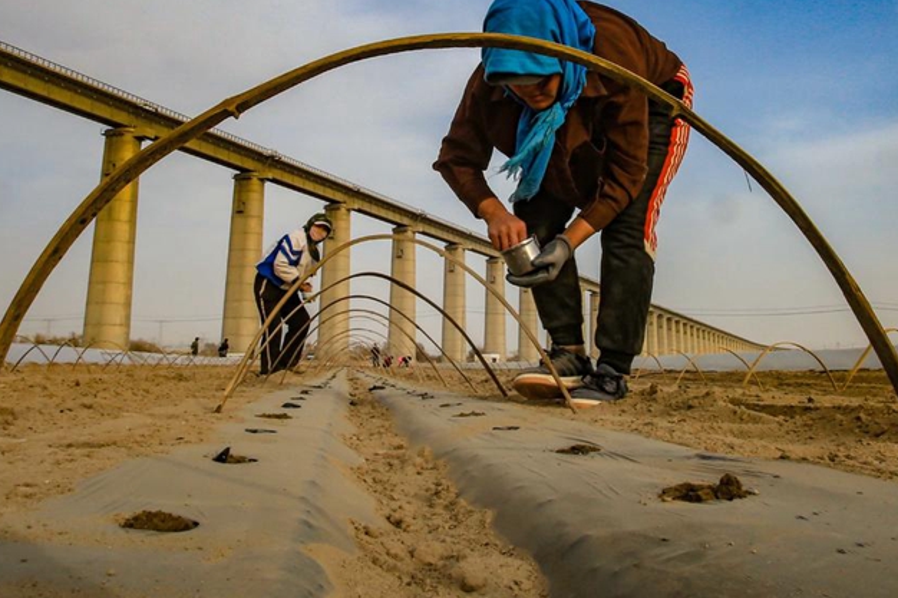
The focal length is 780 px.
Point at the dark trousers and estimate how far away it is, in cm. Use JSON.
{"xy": [616, 263], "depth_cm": 193.3}
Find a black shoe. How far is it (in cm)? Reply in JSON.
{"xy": [548, 382], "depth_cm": 213.3}
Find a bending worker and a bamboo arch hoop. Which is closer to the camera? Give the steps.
Bending worker: at (571, 169), depth ≈ 201.7 cm
Bamboo arch hoop: at (388, 48), depth ≈ 101.4 cm
Depths: 101.4 < 201.7
Closer to the camera: bamboo arch hoop
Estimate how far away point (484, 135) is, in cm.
199.0
